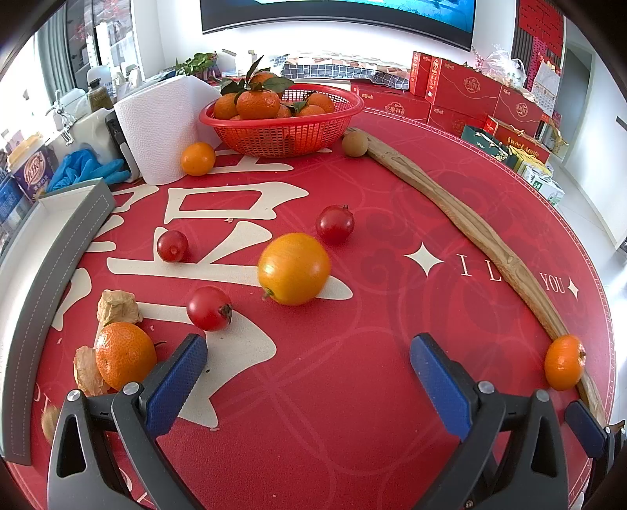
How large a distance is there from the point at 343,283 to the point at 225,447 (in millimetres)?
105

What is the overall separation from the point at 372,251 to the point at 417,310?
0.05 meters

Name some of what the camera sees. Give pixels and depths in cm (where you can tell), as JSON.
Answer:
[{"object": "bench", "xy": [352, 392], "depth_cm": 9.8}, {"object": "red basket", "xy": [282, 117]}]

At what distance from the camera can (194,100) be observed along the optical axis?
0.18 m

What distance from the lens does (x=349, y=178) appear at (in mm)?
192

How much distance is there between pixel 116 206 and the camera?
0.18 m

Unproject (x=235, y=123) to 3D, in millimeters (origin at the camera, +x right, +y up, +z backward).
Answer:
(-55, 111, -156)

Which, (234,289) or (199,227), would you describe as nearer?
(234,289)

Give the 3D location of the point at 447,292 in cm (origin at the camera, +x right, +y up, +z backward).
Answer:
(8.4, -1.5, -12.7)

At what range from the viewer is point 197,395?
0.312 ft

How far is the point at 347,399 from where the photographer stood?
0.315 feet

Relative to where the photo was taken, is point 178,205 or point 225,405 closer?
point 225,405

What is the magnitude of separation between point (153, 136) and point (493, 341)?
0.30 meters

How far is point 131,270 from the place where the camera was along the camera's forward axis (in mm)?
137

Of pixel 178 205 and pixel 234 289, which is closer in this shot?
pixel 234 289

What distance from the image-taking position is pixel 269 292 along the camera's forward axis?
10.9 centimetres

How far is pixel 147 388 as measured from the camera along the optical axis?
6.2 cm

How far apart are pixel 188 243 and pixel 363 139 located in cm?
17.8
